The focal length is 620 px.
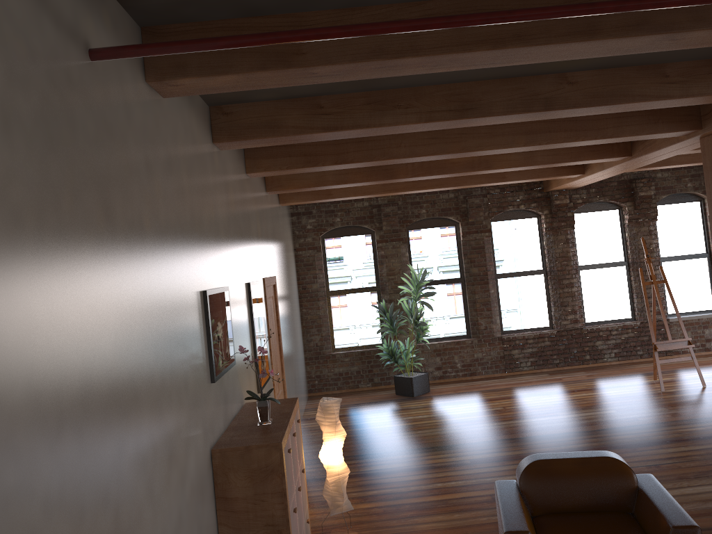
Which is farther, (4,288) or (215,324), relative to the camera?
(215,324)

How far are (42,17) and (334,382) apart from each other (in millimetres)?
9240

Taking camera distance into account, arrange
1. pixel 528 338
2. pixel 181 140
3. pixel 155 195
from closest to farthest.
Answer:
1. pixel 155 195
2. pixel 181 140
3. pixel 528 338

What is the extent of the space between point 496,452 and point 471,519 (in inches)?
66.0

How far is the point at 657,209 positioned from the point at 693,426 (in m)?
4.92

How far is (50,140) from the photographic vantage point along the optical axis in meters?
1.89

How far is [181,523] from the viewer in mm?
2802

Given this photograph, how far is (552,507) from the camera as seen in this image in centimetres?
402

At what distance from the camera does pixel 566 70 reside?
439 cm

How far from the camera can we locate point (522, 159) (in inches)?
290

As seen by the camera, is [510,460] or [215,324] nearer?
[215,324]

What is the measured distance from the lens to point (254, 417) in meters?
4.14

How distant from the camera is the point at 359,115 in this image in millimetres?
4404

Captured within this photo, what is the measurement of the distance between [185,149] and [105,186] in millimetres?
1325

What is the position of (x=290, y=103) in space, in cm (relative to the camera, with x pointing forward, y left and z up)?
(440, 46, 97)

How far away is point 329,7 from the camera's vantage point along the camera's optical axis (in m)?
2.93

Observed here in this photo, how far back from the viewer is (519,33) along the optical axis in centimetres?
295

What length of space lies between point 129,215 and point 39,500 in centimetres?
120

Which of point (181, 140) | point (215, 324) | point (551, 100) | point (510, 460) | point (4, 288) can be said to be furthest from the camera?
point (510, 460)

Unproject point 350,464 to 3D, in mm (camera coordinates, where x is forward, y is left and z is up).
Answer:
(6727, 57, -2464)

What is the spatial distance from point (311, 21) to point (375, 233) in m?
7.90

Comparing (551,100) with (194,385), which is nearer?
(194,385)

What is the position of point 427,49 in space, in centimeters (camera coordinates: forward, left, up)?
(294, -34, 90)
